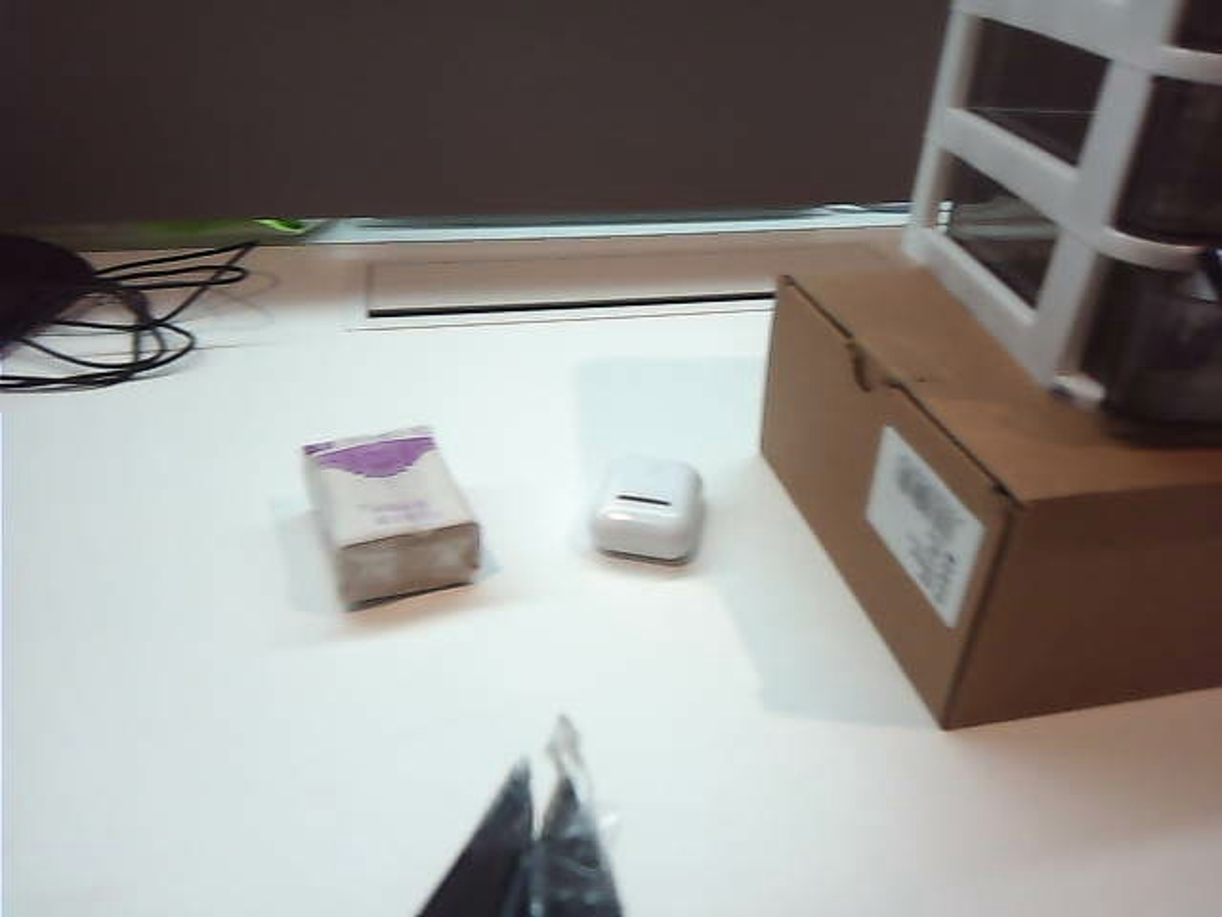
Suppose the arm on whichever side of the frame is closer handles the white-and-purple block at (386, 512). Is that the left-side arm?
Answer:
yes
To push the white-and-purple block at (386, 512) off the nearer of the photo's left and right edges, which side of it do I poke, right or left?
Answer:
right
